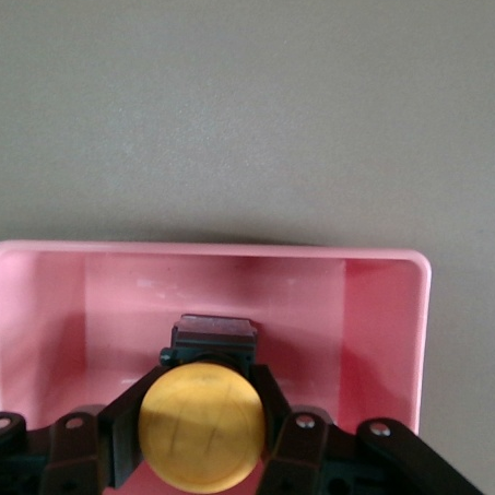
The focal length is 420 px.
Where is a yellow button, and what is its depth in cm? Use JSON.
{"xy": [200, 419], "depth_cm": 12.5}
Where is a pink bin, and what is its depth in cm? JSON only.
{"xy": [83, 314], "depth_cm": 20.4}
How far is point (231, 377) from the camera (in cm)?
12.9
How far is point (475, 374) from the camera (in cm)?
21.7
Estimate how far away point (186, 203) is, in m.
0.20
